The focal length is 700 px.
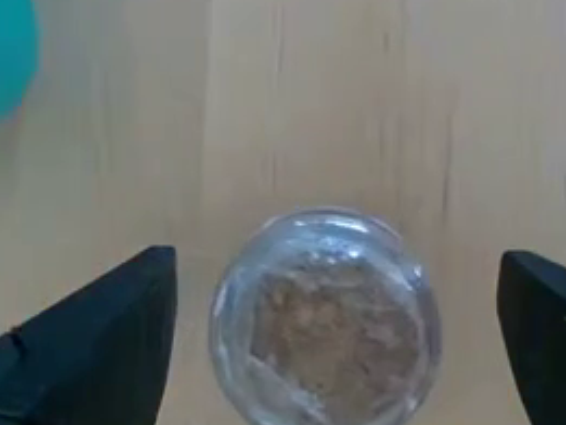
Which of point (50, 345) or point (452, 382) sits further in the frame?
point (452, 382)

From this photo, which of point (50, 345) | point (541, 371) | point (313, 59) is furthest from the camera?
point (313, 59)

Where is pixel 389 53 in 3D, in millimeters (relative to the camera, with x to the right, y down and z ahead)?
(25, -38, 165)

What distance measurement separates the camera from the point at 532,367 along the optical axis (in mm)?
97

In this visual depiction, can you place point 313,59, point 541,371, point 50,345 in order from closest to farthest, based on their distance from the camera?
point 50,345 → point 541,371 → point 313,59

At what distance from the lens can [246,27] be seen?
6.53 inches

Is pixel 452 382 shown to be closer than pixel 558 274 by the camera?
No

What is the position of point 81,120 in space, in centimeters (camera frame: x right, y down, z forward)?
(-4.9, -2.3, 16.9)

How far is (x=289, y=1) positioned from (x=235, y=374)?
92mm

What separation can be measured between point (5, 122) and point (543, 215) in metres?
0.13

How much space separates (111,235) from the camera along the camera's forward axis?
0.556ft

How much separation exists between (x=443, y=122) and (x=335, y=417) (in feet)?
0.26

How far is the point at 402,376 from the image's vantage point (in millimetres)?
113

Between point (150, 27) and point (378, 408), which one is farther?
point (150, 27)

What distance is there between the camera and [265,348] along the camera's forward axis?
11.3 centimetres

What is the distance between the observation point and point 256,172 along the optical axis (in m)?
0.17

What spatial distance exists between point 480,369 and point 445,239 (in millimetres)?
31

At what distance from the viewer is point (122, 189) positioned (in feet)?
0.55

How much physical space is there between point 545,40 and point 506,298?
3.26 inches

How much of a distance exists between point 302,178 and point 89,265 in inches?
2.18

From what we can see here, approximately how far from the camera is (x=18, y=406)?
0.200 ft

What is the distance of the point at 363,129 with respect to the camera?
0.543 ft

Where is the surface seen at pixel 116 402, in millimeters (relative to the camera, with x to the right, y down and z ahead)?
(-19, 21, 80)
